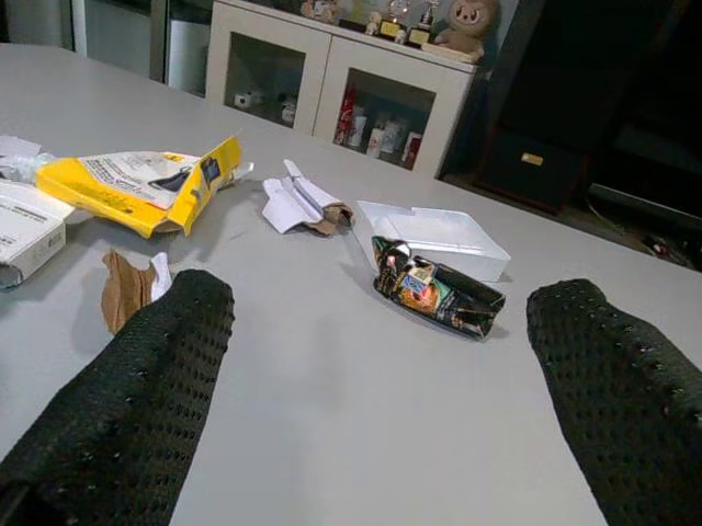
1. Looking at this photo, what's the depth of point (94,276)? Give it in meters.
0.312
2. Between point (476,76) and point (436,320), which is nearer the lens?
point (436,320)
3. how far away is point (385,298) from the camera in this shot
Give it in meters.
0.379
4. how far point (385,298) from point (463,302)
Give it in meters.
0.065
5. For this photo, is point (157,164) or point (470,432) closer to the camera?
point (470,432)
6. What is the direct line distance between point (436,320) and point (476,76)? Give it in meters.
0.924
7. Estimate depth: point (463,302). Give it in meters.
0.354
